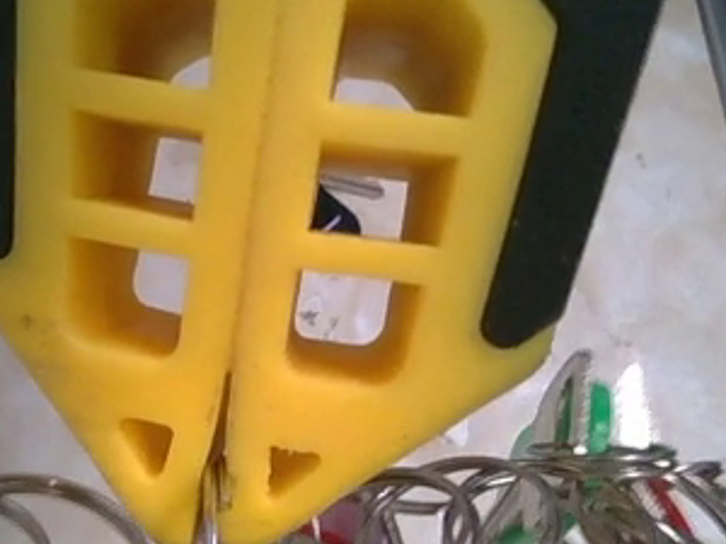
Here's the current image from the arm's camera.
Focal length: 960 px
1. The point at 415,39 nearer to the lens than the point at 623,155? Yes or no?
Yes.
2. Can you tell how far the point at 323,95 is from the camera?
7.4 cm.
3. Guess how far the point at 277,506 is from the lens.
8.9 cm.
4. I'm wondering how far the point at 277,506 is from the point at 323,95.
3.9 cm.
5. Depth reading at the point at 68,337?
8.3 cm.
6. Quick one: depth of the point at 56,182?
7.7 cm.
